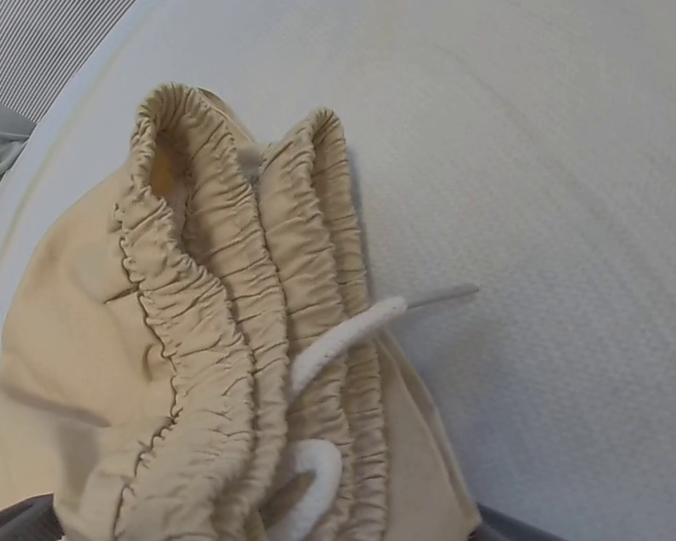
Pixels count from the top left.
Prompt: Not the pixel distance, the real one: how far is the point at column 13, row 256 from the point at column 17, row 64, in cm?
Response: ~95.8 centimetres

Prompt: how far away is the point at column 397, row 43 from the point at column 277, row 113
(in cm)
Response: ~6.1 centimetres

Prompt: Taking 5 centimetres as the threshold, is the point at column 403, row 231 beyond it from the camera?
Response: Yes

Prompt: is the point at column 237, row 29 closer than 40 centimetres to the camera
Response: Yes

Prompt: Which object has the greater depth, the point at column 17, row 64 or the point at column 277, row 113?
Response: The point at column 17, row 64

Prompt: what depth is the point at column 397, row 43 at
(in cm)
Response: ~14.5 centimetres

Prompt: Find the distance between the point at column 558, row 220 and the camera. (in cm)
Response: ~9.1 centimetres

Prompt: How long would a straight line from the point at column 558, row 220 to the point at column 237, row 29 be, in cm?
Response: ~25.3 centimetres

